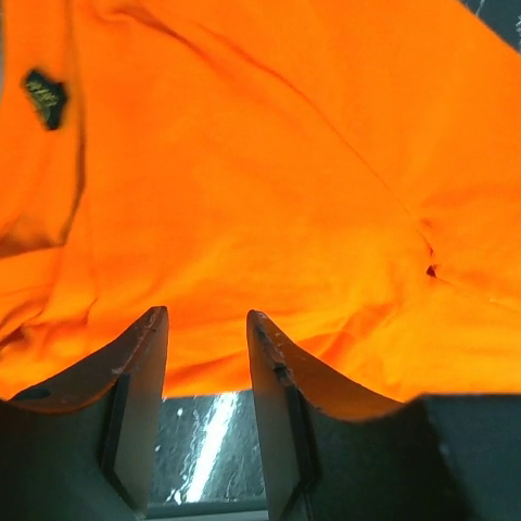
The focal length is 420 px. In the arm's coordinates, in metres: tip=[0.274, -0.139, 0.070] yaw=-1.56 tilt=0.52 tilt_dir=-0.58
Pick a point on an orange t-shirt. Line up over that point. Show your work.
Orange t-shirt: pixel (276, 195)
Where the gripper would land: (175, 262)
Gap right in the picture ≈ 0.046 m
Gap up in the picture ≈ 0.029 m
Picture right, in the arm's axes = (cos(yaw), sin(yaw)) = (cos(-1.56), sin(-1.56)) = (0.011, -1.000)
Picture up, in the arm's axes = (-sin(yaw), cos(yaw)) = (1.000, 0.011)
Move = gap right · picture right + gap up · picture up = 0.046 · (0.011, -1.000) + 0.029 · (1.000, 0.011) = (0.030, -0.046) m
Goal = tip + move = (0.274, -0.139) + (0.030, -0.046) = (0.304, -0.185) m
Distance to move = √(0.030² + (-0.046)²) = 0.055 m
Lined up before the move (within 0.02 m)? 0.055 ≥ 0.02, so no
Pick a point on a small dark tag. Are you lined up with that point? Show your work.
Small dark tag: pixel (45, 97)
Where the gripper would land: (175, 262)
Gap right in the picture ≈ -0.046 m
Gap up in the picture ≈ 0.071 m
Picture right, in the arm's axes = (cos(yaw), sin(yaw)) = (cos(-1.56), sin(-1.56)) = (0.011, -1.000)
Picture up, in the arm's axes = (-sin(yaw), cos(yaw)) = (1.000, 0.011)
Move = gap right · picture right + gap up · picture up = -0.046 · (0.011, -1.000) + 0.071 · (1.000, 0.011) = (0.070, 0.047) m
Goal = tip + move = (0.274, -0.139) + (0.070, 0.047) = (0.344, -0.092) m
Distance to move = √(0.070² + 0.047²) = 0.084 m
Lined up (within 0.02 m)? 0.084 ≥ 0.02, so no
